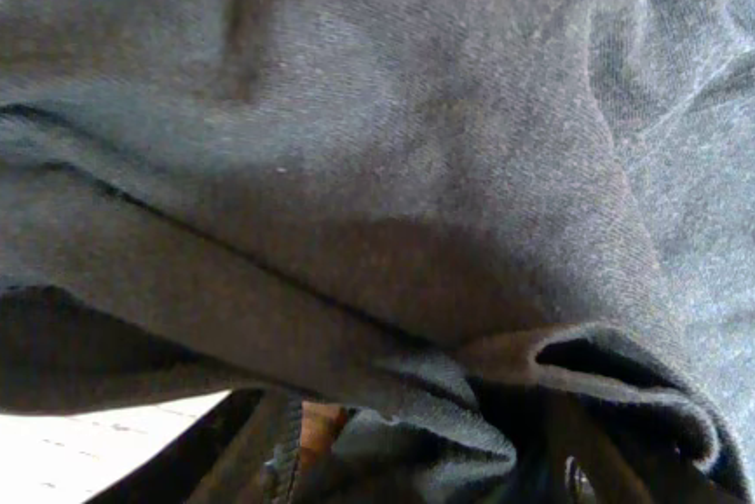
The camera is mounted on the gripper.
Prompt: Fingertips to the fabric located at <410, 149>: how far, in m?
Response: 0.041 metres.

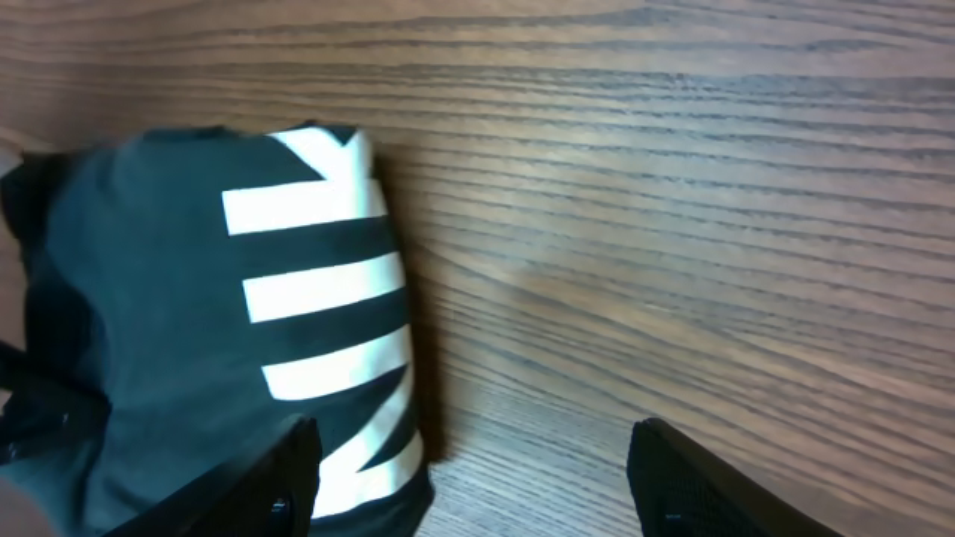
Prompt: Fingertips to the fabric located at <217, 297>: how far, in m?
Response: 0.148 metres.

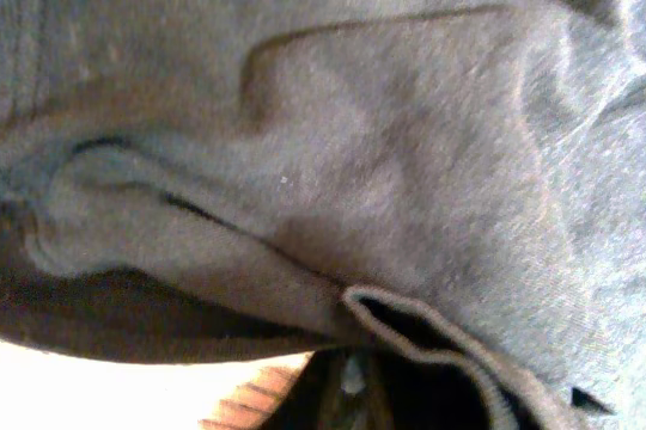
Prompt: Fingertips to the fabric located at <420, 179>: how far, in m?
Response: 0.047 metres.

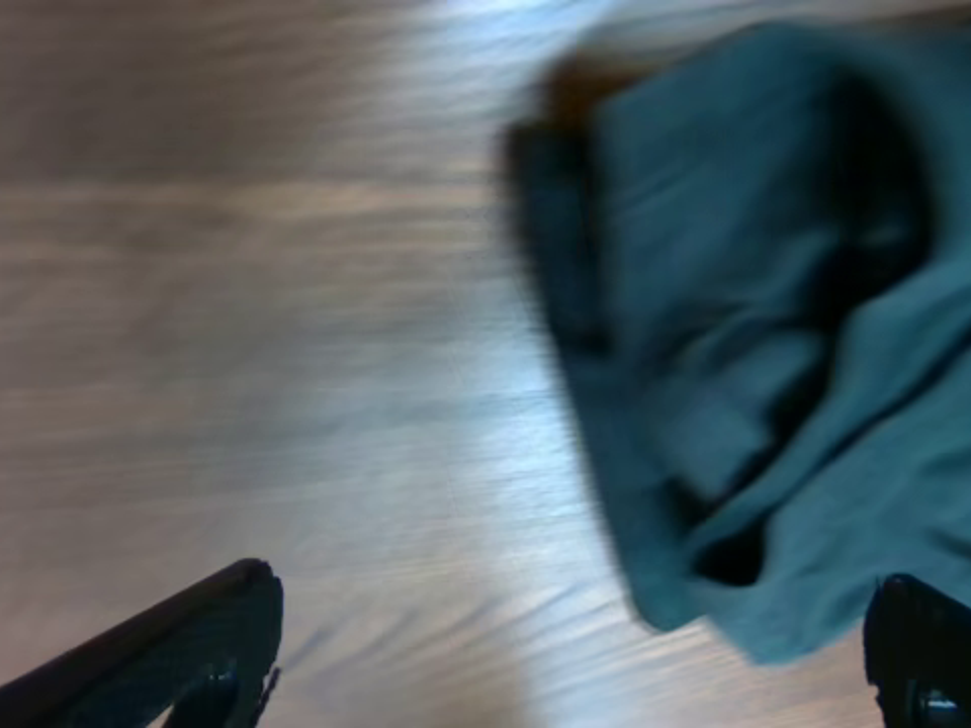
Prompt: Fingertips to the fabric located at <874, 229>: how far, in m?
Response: 0.128 metres.

